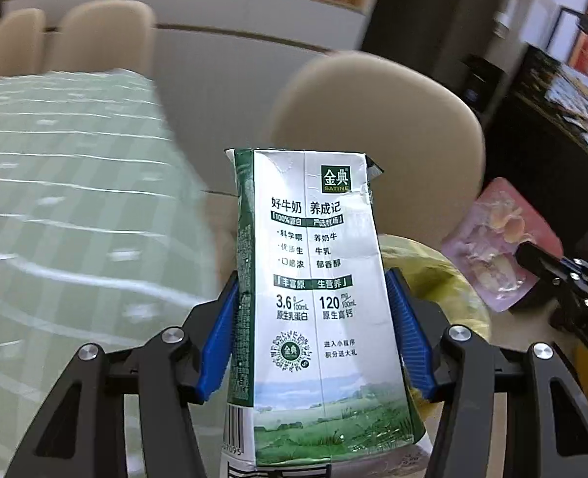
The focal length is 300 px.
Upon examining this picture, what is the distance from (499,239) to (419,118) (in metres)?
0.343

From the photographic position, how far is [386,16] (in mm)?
2010

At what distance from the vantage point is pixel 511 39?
1146mm

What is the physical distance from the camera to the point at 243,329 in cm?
9.9

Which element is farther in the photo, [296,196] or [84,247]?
[84,247]

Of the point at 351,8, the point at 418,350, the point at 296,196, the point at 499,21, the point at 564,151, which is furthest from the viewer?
the point at 499,21

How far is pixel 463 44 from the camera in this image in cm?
193.6

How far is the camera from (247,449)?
75mm

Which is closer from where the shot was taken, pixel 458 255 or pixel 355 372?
pixel 355 372

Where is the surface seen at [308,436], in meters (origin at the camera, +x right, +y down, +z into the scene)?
(0.003, 0.062, 0.079)

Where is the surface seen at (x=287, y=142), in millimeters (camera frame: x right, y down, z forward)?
(-12, -159, 479)

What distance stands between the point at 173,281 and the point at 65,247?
0.095m

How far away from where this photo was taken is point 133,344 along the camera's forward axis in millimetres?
156

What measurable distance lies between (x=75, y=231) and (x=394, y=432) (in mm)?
246

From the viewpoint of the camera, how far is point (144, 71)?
0.672 m

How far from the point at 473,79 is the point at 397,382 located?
6.472 feet

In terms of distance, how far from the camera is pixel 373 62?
1.402 feet
